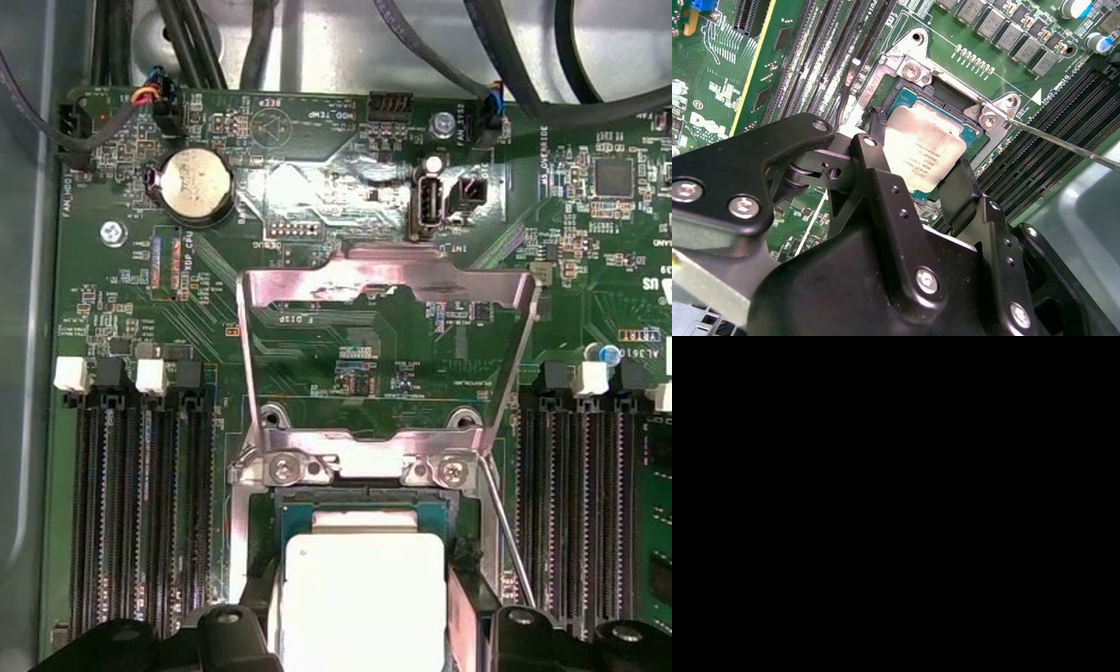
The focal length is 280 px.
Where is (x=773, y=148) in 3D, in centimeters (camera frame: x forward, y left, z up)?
(8.6, 3.8, 0.5)

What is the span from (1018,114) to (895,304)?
0.118 meters

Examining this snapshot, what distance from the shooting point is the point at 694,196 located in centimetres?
6.0

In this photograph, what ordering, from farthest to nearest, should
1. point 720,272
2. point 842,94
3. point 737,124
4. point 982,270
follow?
point 842,94, point 737,124, point 982,270, point 720,272

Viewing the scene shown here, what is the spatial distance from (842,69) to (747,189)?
0.084 m

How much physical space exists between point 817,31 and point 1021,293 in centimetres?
12.9

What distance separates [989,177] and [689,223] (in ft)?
0.474

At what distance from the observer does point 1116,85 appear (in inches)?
5.06

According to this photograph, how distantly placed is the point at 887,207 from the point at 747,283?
0.124ft

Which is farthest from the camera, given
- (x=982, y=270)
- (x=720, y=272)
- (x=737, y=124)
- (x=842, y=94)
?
(x=842, y=94)

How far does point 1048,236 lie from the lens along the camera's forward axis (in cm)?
16.1

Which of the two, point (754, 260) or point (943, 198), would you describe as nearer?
point (754, 260)

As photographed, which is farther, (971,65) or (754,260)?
(971,65)

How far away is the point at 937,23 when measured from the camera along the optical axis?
0.123 m

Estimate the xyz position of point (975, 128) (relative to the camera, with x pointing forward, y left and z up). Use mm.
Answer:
(144, -42, 19)

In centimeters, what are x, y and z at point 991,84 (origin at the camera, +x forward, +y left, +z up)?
(13.6, -4.7, 4.0)

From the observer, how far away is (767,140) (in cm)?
8.8

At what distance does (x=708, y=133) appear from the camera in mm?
157

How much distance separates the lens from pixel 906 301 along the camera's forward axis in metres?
0.060

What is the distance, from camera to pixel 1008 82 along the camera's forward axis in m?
0.135

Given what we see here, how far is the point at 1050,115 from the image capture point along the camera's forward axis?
14.1 cm

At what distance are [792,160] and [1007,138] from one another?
11.2 centimetres
